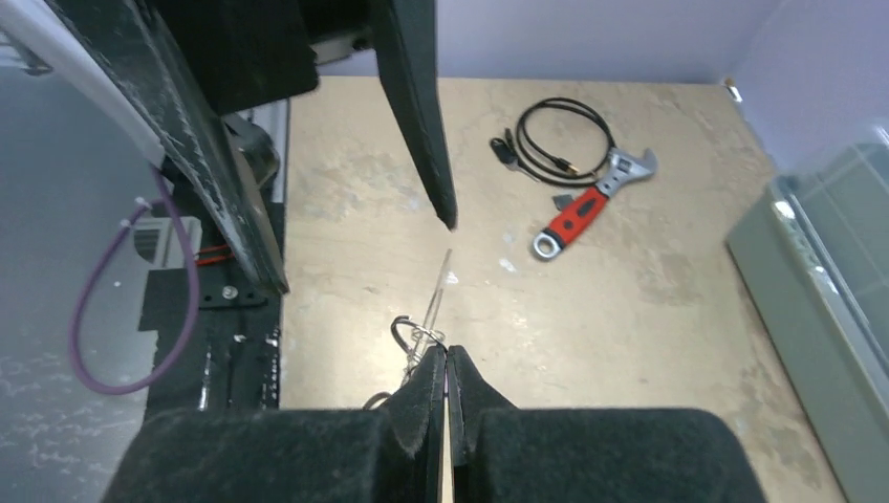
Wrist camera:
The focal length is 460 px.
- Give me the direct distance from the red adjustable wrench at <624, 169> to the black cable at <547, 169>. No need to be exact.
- Close to 11 centimeters.
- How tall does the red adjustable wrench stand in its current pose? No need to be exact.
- It stands 2 centimeters high.
